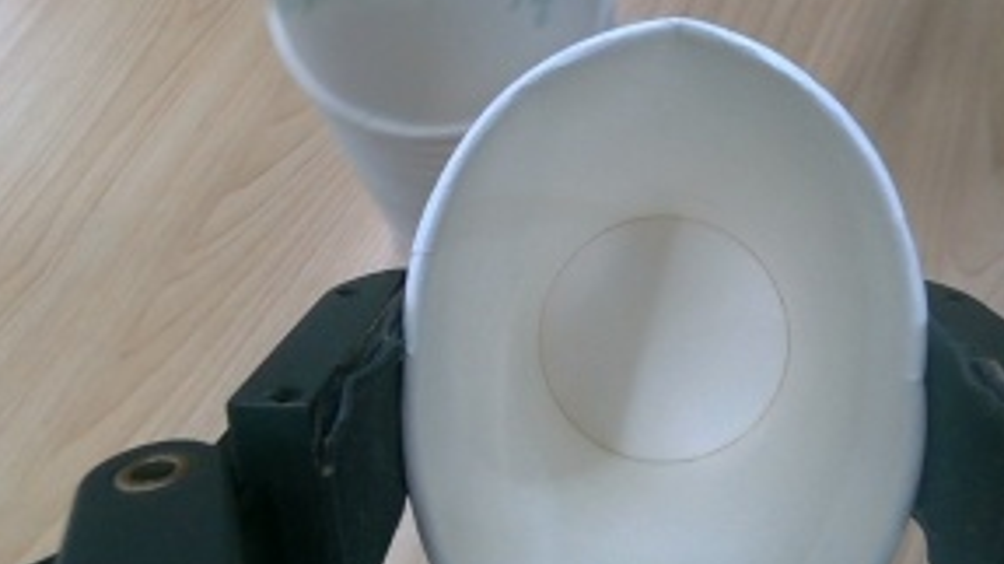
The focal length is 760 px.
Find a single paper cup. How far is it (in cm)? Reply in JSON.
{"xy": [662, 443], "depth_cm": 11.2}
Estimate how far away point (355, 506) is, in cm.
7.7
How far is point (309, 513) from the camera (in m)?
0.072
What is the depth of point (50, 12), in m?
0.274
